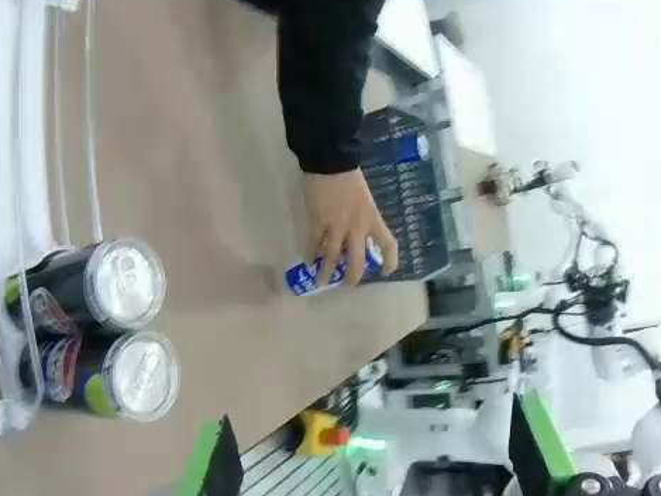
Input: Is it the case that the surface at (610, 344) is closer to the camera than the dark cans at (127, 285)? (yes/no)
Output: No.
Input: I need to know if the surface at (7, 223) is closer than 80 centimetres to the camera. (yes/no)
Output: Yes.
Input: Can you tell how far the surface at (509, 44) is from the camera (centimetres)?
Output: 451.0 centimetres.
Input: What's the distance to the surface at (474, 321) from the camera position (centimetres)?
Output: 257.4 centimetres.
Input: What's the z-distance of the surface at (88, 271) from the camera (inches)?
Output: 10.9 inches.
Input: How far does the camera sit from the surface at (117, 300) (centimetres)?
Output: 28.7 centimetres.
